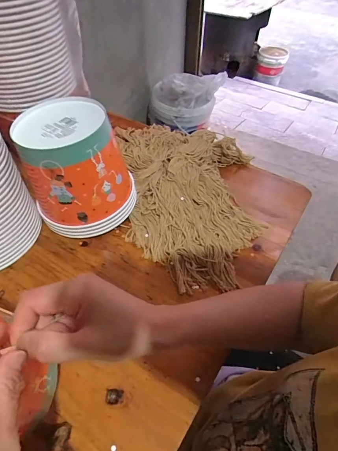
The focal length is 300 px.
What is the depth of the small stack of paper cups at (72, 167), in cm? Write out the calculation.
Edge pixels: (47, 100), (101, 233)
Real span: about 22.9 cm
Span in pixels = sqrt((101 - 47)^2 + (233 - 100)^2) = 144 px
Distance from the camera = focal length * real span / span in pixels = 300 * 22.9 / 144 = 47.7 cm
